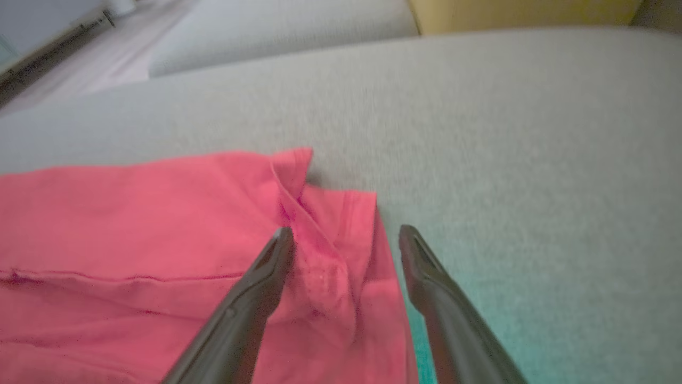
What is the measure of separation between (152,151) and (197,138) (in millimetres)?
40

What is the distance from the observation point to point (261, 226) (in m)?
0.132

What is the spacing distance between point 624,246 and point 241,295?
17.7cm

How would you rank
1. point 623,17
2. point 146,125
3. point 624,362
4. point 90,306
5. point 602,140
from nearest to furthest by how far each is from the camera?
1. point 624,362
2. point 90,306
3. point 602,140
4. point 146,125
5. point 623,17

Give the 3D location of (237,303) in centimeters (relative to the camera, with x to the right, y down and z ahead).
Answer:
(-2.9, 2.5, 7.3)

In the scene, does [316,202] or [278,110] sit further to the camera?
[278,110]

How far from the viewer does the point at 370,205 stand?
139 mm

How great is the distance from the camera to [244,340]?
66 millimetres

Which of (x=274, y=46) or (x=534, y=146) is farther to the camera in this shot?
(x=274, y=46)

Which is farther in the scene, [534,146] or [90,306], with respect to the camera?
[534,146]

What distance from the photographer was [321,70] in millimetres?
266

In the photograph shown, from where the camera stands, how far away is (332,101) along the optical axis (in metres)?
0.222

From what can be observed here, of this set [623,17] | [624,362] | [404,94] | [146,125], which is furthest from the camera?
[623,17]

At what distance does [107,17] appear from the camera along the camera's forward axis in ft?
7.427

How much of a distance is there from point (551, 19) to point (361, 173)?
1.489 feet

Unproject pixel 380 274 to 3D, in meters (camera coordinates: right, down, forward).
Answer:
(0.019, 0.029, 0.123)

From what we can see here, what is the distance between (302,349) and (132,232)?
117 millimetres

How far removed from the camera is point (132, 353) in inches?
4.63

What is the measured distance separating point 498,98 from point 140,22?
3.150m

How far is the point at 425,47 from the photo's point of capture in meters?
0.277

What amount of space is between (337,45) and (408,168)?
412mm

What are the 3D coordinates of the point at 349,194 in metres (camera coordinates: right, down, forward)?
(0.005, -0.010, 0.143)

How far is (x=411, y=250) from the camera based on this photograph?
0.094 m
